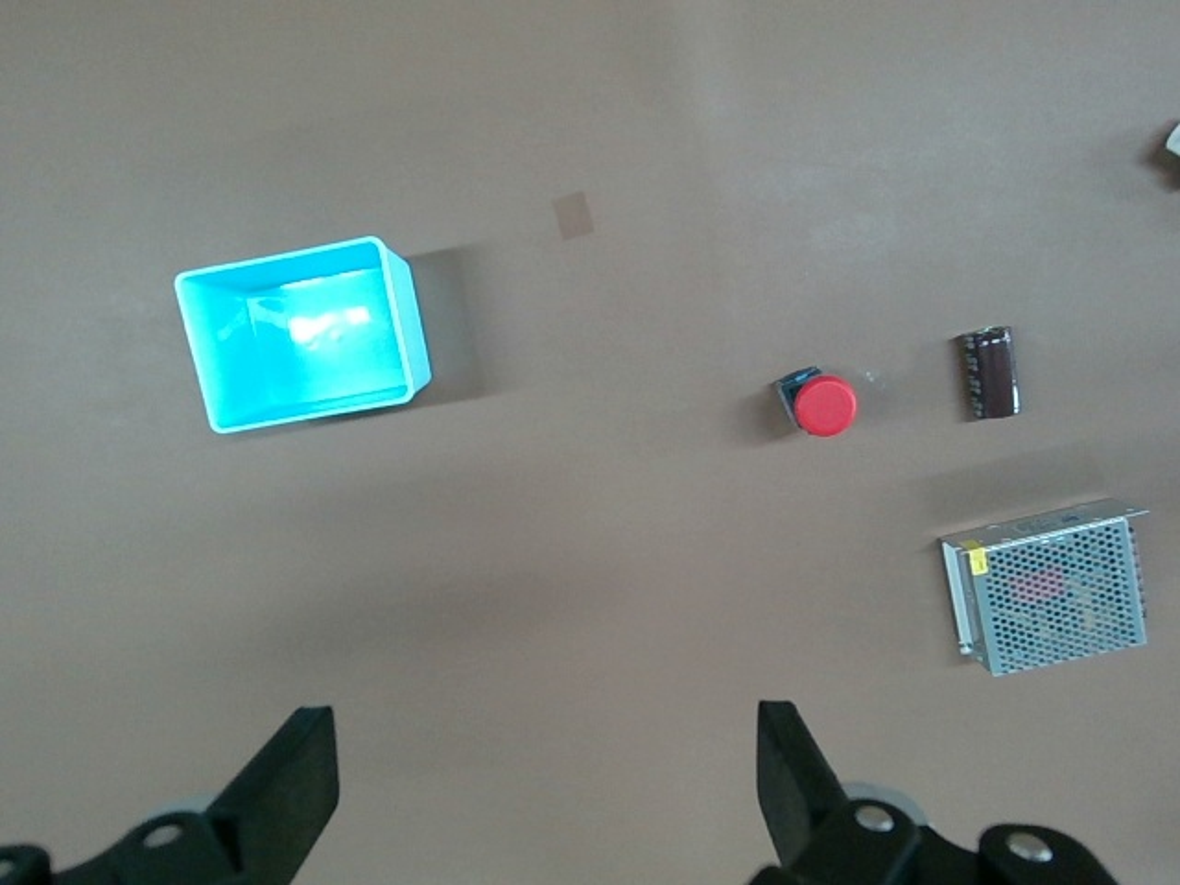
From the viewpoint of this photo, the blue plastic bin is 541 mm away.
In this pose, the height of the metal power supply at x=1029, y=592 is 42 mm.
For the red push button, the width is 39 mm.
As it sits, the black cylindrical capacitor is 29 mm tall.
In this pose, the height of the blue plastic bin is 66 mm.
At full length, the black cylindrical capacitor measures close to 62 mm.
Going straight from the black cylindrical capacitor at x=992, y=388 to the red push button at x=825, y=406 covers 140 mm.
